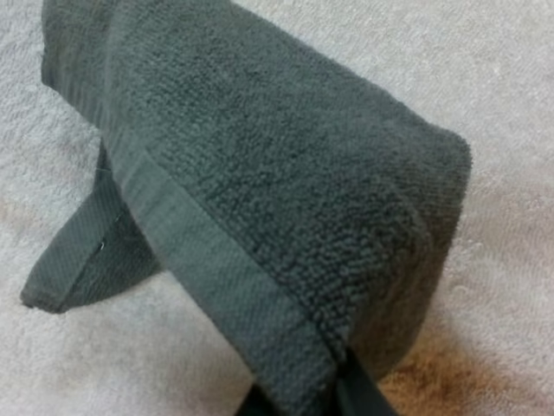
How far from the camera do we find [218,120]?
0.12 metres

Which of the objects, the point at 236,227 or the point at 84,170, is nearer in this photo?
the point at 236,227

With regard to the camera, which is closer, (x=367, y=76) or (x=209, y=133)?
(x=209, y=133)

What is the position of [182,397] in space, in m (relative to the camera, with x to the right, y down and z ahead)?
(-0.048, 0.087, 0.254)

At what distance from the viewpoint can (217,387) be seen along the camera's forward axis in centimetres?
25.5

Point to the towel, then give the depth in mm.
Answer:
[259,174], 110 mm

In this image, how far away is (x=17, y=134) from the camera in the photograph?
0.27 m

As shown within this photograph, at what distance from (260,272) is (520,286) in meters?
0.20

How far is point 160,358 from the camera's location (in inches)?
10.10

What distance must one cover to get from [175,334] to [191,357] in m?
0.01

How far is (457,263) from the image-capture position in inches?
10.31

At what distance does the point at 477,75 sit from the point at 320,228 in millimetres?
211

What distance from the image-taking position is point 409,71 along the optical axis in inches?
10.89

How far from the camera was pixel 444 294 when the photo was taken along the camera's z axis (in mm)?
259

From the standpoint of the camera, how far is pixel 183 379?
0.838ft

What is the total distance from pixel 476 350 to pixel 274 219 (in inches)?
7.50

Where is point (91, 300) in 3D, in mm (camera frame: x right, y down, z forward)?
(-88, 39, 243)
